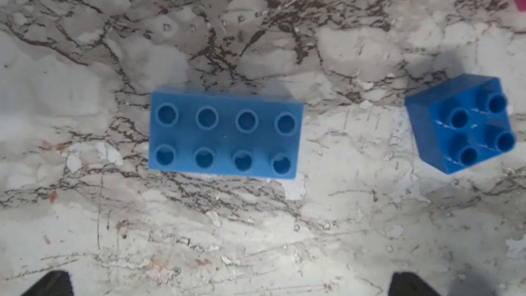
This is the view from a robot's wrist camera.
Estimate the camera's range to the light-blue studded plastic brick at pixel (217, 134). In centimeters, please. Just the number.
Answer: 13.9
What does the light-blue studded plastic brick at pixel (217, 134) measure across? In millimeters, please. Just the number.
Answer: 33
